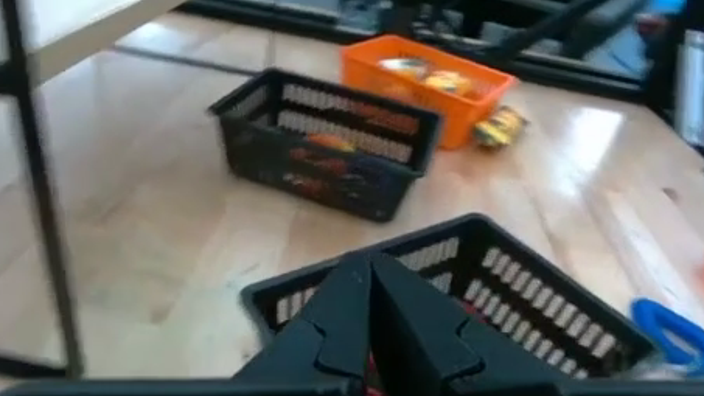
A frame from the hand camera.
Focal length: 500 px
> how far behind point (463,365), depth-wise, is point (460,191)?
(a) 69.7 centimeters
(b) 36.7 centimeters
b
> Which lies at a shorter distance from the camera: point (210,22) or point (55,125)?
(a) point (55,125)
(b) point (210,22)
a
> Distance of point (630,274) from camera < 60 centimeters?
(a) Yes
(b) No
a
> point (459,101) or point (305,196) nearer to camera
(a) point (459,101)
(b) point (305,196)
b
